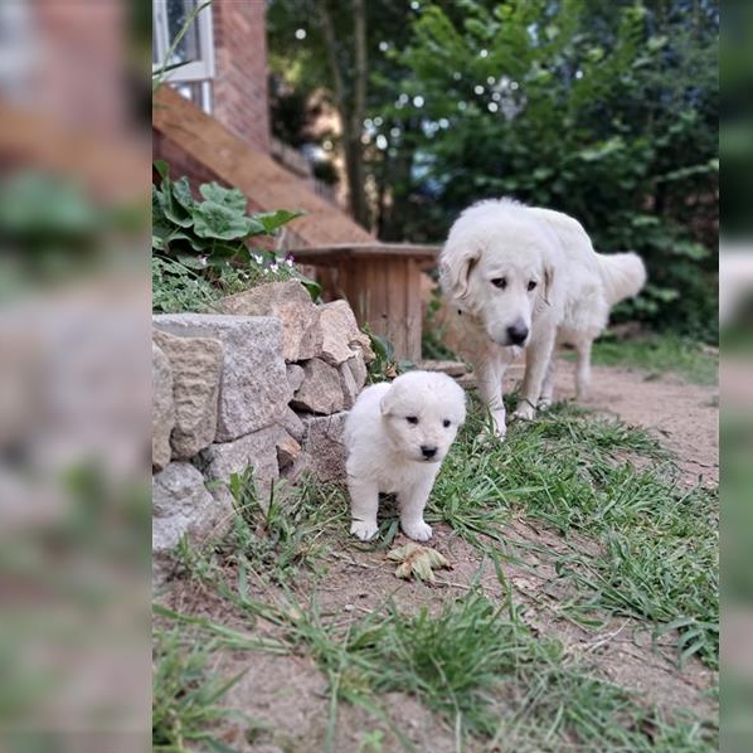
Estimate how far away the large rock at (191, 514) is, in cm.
174.5
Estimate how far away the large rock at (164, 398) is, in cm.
165.6
